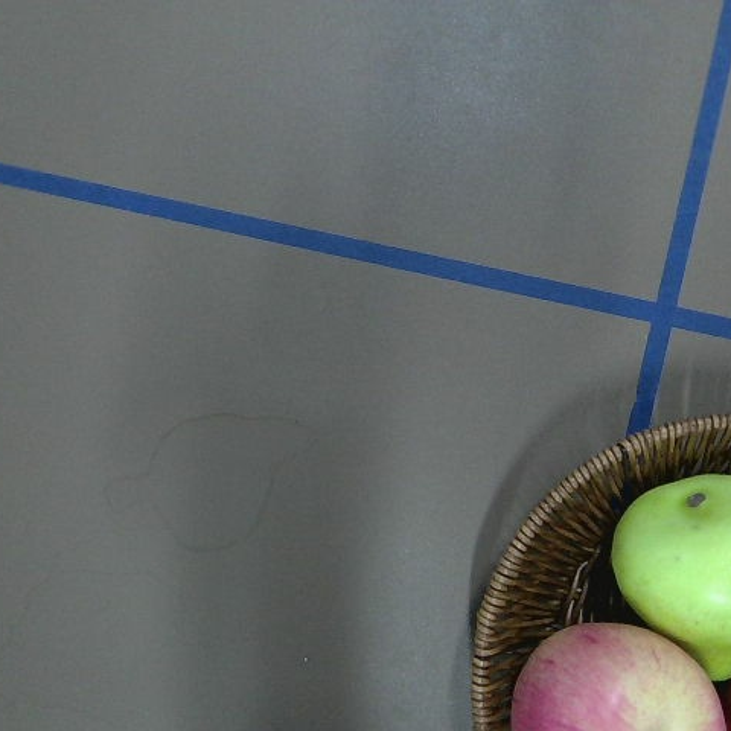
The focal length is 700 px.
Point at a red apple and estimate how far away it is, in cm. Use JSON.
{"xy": [600, 676], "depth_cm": 27.7}
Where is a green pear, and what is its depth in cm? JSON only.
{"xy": [715, 556], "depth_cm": 27.3}
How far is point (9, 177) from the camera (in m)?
0.353
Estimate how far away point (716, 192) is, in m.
0.340
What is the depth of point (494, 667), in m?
0.310
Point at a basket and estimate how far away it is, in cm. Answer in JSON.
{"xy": [553, 582], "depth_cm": 33.0}
